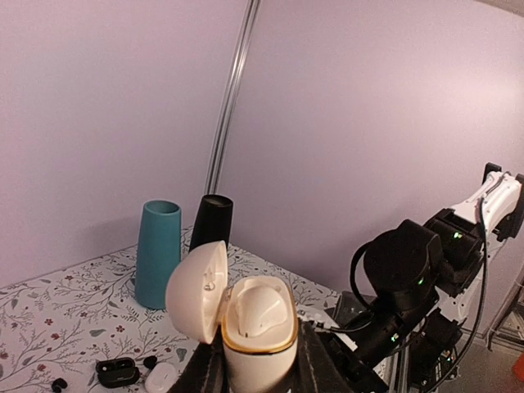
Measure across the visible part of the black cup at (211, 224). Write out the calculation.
True span ≈ 8.0 cm
Edges: (195, 221), (230, 228)
Span in the image = √((230 − 195)² + (228 − 221)²) = 36 px
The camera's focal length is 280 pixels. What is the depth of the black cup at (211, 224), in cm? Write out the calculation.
Depth = focal length × true span ÷ span in the image = 280 × 8.0 ÷ 36 = 62.2 cm
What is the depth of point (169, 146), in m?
0.738
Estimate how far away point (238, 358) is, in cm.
6.5
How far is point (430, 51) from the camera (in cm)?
58.0
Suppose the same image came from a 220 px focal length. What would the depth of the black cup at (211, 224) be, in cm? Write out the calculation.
Depth = focal length × true span ÷ span in the image = 220 × 8.0 ÷ 36 = 48.9 cm
